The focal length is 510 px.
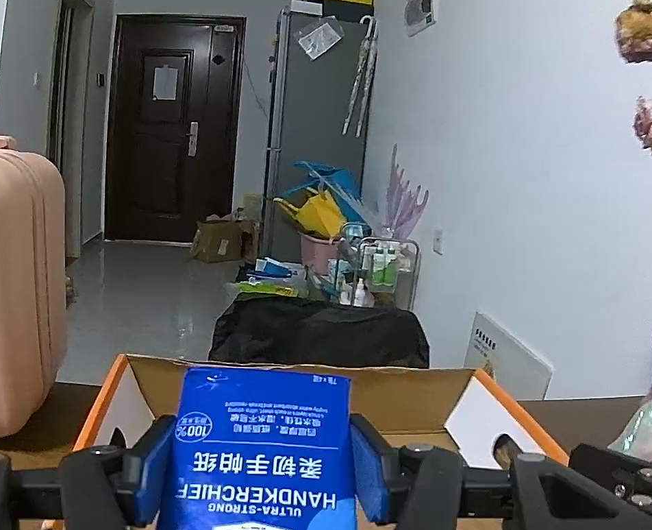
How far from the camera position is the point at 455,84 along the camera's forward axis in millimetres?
1734

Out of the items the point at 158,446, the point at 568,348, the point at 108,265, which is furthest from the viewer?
the point at 108,265

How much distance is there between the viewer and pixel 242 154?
4535mm

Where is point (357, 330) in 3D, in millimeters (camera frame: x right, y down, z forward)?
(73, 147, 1162)

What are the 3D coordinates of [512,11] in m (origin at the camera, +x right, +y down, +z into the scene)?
(0.561, -0.739, 1.299)

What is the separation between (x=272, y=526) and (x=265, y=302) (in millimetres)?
1091

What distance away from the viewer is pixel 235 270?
382.6 cm

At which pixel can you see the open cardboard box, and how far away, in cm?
(409, 404), 46.0 cm

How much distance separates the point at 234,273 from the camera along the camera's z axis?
12.367ft

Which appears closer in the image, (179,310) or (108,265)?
(179,310)

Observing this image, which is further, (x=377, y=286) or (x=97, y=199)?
(x=97, y=199)

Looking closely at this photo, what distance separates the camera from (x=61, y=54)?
10.063ft

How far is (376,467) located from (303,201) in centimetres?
266.7

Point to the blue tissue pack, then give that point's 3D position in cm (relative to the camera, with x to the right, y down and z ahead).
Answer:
[263, 459], at (-1.5, 5.0, 12.4)

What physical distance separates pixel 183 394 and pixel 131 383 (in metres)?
0.282

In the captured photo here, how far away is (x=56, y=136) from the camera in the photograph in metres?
3.156

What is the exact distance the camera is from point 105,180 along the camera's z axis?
170.48 inches

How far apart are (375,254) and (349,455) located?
174.9 centimetres

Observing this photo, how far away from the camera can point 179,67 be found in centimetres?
423.2
